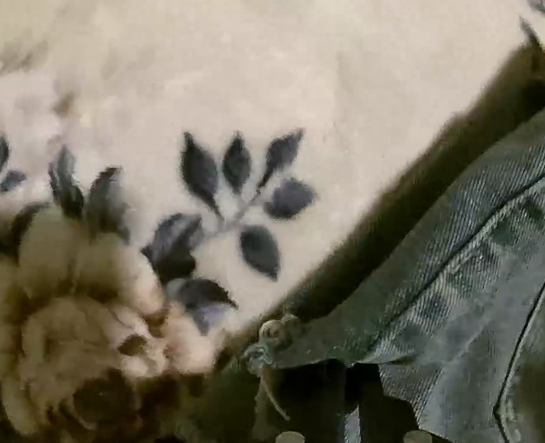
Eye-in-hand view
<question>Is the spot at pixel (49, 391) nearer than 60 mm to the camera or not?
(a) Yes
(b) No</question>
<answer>b</answer>
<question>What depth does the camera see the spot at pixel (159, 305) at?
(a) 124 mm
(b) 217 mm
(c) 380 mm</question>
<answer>a</answer>
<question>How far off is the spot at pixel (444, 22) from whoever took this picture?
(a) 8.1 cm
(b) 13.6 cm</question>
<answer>b</answer>
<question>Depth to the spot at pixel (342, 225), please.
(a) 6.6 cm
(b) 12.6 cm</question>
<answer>b</answer>
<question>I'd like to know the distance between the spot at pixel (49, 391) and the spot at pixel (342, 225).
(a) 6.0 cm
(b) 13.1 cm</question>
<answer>b</answer>
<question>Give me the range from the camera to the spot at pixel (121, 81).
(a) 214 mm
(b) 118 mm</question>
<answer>b</answer>
